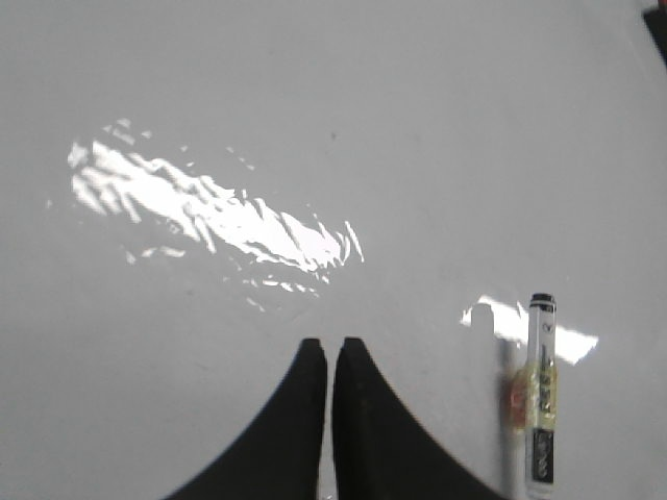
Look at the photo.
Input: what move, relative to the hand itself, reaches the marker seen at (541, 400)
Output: 12.3 cm to the right / 12.7 cm down / 14.8 cm forward
